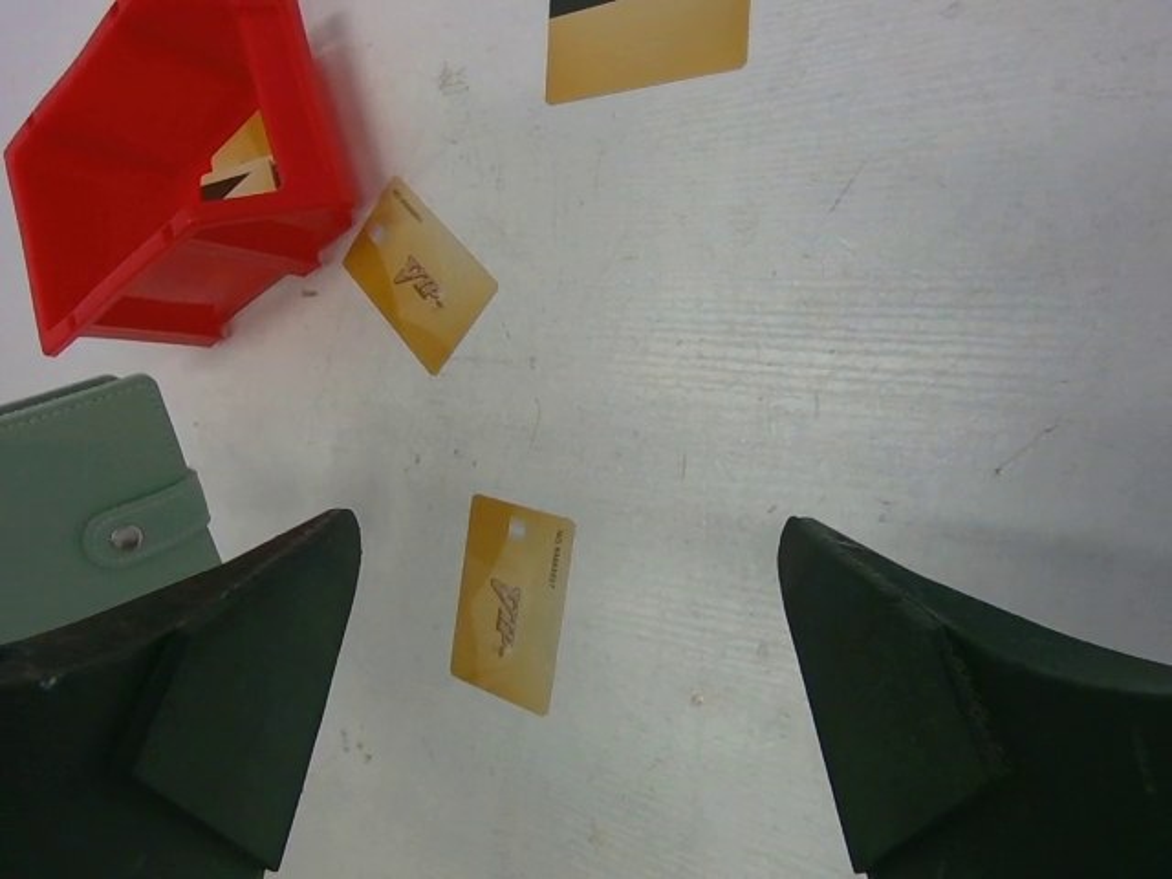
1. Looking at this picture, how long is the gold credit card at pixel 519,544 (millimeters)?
84 mm
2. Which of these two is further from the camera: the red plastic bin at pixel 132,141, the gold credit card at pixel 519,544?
the red plastic bin
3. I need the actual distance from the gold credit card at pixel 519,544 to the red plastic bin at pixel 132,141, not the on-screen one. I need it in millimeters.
310 mm
